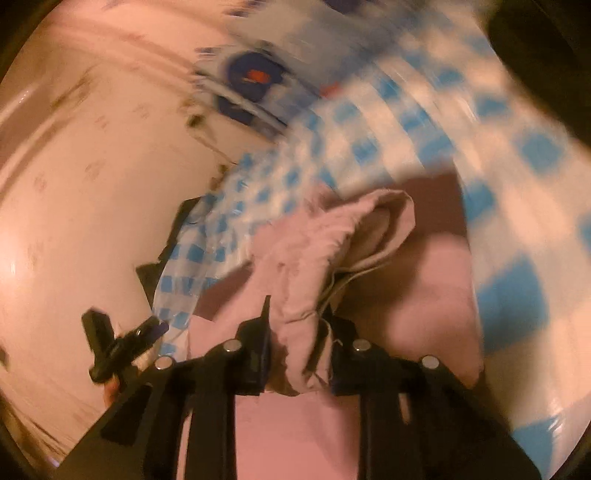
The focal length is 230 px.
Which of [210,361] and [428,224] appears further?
[428,224]

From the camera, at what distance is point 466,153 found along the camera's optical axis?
0.188 metres

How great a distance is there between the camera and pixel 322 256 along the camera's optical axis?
0.327 feet

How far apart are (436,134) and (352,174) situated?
163 mm

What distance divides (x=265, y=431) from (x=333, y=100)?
578 mm

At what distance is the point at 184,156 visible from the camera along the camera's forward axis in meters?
1.059

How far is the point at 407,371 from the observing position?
0.063 metres

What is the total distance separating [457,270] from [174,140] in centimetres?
127.8

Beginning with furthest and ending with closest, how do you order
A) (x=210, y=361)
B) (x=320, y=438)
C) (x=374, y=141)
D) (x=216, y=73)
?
(x=216, y=73), (x=374, y=141), (x=320, y=438), (x=210, y=361)

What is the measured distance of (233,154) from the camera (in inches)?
39.69

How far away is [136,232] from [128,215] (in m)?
0.096

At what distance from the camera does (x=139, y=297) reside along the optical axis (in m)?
0.738

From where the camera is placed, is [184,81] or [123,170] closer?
[184,81]

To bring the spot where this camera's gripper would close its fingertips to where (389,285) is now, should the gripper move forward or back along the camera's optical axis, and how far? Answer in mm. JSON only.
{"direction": "forward", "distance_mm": 28}

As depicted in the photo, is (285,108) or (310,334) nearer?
(310,334)

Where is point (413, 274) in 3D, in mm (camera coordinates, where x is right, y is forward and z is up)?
(86, 148, -21)

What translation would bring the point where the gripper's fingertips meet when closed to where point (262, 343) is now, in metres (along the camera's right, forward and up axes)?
(-0.014, -0.048, -0.001)

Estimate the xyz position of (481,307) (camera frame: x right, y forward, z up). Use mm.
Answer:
(139, 121, -47)

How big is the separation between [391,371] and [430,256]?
0.373 feet

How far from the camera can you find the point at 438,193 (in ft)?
0.593

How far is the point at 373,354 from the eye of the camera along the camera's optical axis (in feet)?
0.229

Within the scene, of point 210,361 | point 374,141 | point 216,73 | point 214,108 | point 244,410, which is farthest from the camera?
point 214,108

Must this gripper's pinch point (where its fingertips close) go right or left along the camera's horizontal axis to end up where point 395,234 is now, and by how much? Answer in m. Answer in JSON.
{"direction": "right", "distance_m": 0.057}

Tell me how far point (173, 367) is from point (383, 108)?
459 millimetres

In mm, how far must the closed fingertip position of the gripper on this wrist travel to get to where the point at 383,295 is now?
70

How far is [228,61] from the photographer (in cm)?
54.7

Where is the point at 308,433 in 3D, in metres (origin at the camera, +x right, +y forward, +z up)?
(0.011, 0.140, -0.156)
